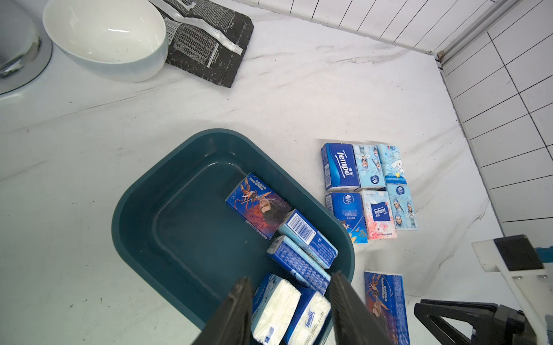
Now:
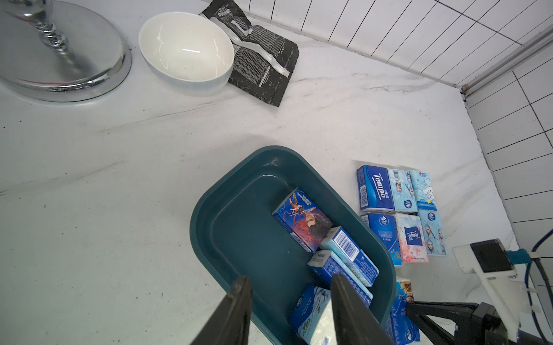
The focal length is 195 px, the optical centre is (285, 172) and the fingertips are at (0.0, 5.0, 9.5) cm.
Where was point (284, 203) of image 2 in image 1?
[235, 190]
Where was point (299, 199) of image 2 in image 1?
[252, 184]
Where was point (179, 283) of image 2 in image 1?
[121, 286]
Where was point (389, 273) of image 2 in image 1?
[348, 253]
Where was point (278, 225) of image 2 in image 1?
[233, 214]
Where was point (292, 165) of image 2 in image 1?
[242, 149]
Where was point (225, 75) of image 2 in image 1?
[156, 55]
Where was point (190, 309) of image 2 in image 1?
[135, 311]
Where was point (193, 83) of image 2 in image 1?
[113, 65]
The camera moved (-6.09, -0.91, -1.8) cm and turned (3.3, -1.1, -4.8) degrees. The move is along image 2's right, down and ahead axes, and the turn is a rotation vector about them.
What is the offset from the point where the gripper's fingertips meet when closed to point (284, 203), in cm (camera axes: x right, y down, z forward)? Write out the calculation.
In image 1: (235, 190)
Lens distortion: small
Without the rotation = (235, 190) rotated by (-3.3, 1.1, 4.8) degrees = (237, 197)
Shift in x = 237 − 284 = -47 px
Pixels from centre = 237 − 285 = -48 px
Depth = (focal length × move right − pixels from centre × move ahead) ÷ shift = (195 × (-6.09) − (-48) × (-1.8)) ÷ (-47) = (-1187.55 − 86.4) ÷ (-47) = -1273.95 ÷ (-47) = 27.1 cm
Right of the camera ≈ -0.2 cm
Down from the camera ≈ 4.0 cm
From the fingertips = (right, down, depth) − fingertips = (-0.2, 4.0, 27.1) − (0.0, 5.0, 9.5) = (-0.2, -1.0, 17.6) cm
Would closing now pinch that exact spot? no
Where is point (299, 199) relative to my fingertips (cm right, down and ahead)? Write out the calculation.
In image 1: (252, 184)
Lens distortion: small
Without the rotation = (252, 184) rotated by (-3.3, 1.1, 4.8) degrees = (254, 193)
Shift in x = 254 − 299 = -45 px
Pixels from centre = 254 − 285 = -31 px
Depth = (focal length × move right − pixels from centre × move ahead) ÷ shift = (195 × (-6.09) − (-31) × (-1.8)) ÷ (-45) = (-1187.55 − 55.8) ÷ (-45) = -1243.35 ÷ (-45) = 27.6 cm
Right of the camera ≈ 2.0 cm
Down from the camera ≈ 3.5 cm
From the fingertips = (right, down, depth) − fingertips = (2.0, 3.5, 27.6) − (0.0, 5.0, 9.5) = (2.0, -1.5, 18.1) cm
Would closing now pinch that exact spot? no
